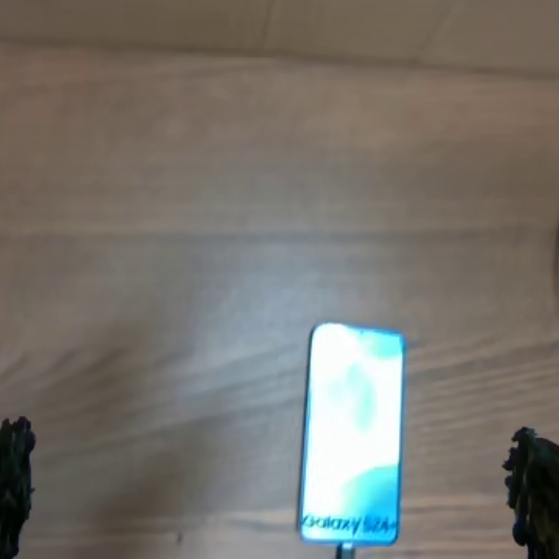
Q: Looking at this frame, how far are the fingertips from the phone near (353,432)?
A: 30.8 centimetres
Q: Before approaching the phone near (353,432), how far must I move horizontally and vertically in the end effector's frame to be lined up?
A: right: 5.9 centimetres / down: 20.2 centimetres
